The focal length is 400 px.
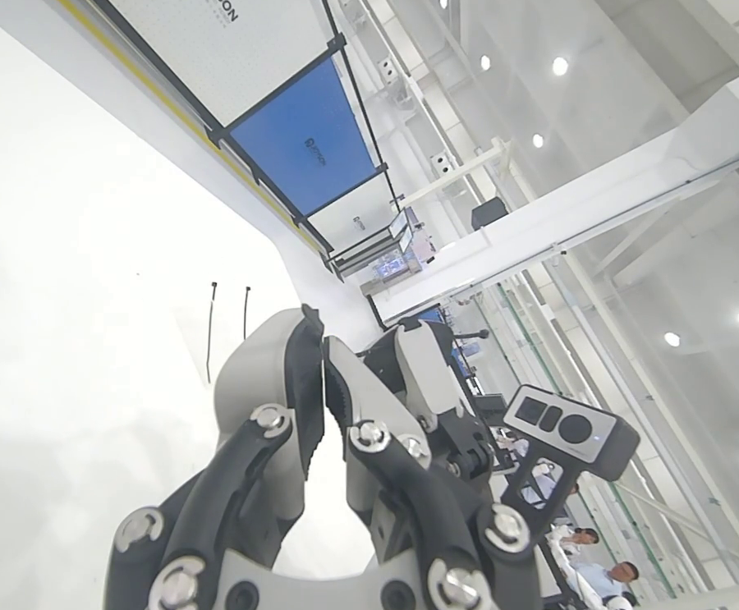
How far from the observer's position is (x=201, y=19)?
181.2 cm

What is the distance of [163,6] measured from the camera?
1689mm

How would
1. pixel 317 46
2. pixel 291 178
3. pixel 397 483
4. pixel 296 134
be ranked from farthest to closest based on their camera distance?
pixel 291 178
pixel 296 134
pixel 317 46
pixel 397 483

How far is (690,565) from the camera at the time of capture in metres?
4.370

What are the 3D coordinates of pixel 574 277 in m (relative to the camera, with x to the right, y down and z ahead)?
(2.433, -0.308, 4.869)

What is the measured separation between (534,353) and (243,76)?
469.2 centimetres

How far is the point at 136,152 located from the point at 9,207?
212 millimetres

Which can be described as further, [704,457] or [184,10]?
[704,457]

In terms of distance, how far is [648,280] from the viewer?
14.177 ft

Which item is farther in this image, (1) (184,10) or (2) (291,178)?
(2) (291,178)

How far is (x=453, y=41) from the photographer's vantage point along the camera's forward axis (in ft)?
16.834

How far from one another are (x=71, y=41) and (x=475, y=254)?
134.31 inches

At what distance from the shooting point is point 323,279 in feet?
12.055

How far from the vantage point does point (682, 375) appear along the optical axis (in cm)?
425.0

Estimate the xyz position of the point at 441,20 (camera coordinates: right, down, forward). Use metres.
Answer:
(0.865, -3.581, 5.136)

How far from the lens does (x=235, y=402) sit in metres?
0.103

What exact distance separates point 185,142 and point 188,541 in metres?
2.374

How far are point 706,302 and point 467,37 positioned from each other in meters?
3.922

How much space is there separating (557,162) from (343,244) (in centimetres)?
253.7

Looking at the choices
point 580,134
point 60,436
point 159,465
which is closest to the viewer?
point 60,436

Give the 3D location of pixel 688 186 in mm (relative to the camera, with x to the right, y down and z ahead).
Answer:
(2322, -861, 3102)

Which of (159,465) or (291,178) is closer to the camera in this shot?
(159,465)

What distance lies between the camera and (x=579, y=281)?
4.785 m
